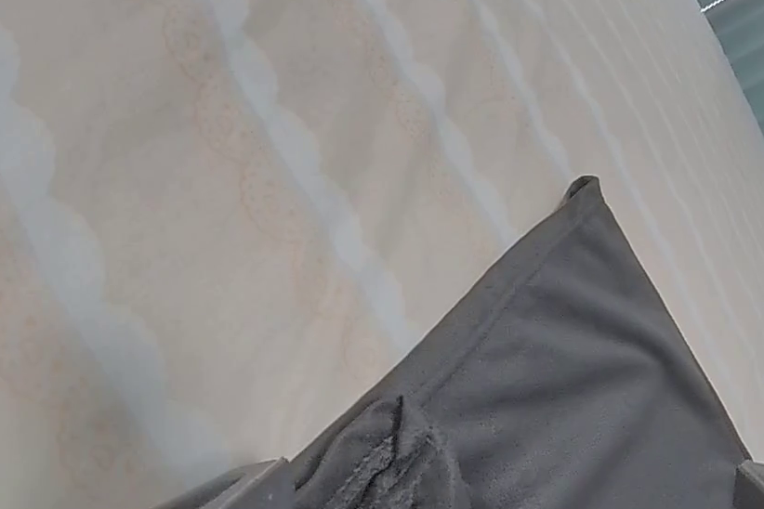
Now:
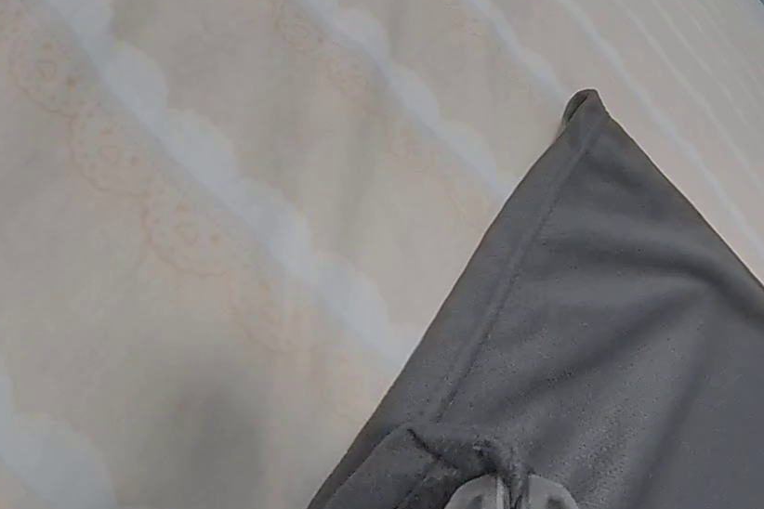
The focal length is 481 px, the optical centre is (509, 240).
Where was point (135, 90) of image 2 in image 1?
[253, 80]
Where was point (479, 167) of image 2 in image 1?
[493, 217]
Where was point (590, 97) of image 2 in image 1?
[591, 182]
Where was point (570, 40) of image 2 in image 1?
[584, 131]
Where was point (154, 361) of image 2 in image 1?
[225, 292]
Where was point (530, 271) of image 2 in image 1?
[517, 308]
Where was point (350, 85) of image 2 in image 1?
[411, 126]
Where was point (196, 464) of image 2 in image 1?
[236, 381]
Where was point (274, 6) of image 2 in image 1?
[366, 46]
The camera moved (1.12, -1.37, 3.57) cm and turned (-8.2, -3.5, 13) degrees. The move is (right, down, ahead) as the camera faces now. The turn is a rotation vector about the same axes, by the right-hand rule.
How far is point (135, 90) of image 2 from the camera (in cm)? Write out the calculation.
Match in image 1: (253, 80)
Lens distortion: too large to triangulate
Depth by eye ≈ 10.4 cm
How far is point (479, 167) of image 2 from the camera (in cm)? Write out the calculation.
Match in image 1: (493, 217)
Lens distortion: small
Without the rotation = (493, 217) rotated by (8.2, 3.5, -13) degrees = (509, 149)
Shift in x = 509 - 479 = 30 px
Pixels from centre = 509 - 509 = 0 px
Depth = (focal length * move right - pixels from centre * move ahead) / shift = (481 * 1.12 - 0 * 3.57) / 30 = (538.72 - 0) / 30 = 538.72 / 30 = 18.0 cm
